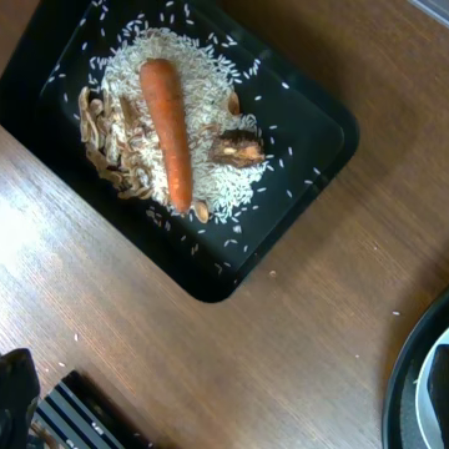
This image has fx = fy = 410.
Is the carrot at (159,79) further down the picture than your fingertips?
No.
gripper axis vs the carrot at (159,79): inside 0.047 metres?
No
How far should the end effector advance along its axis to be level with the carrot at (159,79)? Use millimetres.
Looking down the gripper's axis, the fingertips are behind the carrot at (159,79) by 266 millimetres.
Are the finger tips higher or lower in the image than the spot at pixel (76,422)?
In the image, the finger tips appear higher than the spot at pixel (76,422).
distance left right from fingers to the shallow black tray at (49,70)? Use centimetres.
Lining my fingers up with the shallow black tray at (49,70) takes a sideways move of 17 centimetres left.
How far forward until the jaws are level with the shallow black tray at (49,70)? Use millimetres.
Along the gripper's pointing direction, the shallow black tray at (49,70) lies ahead of the fingertips by 324 millimetres.
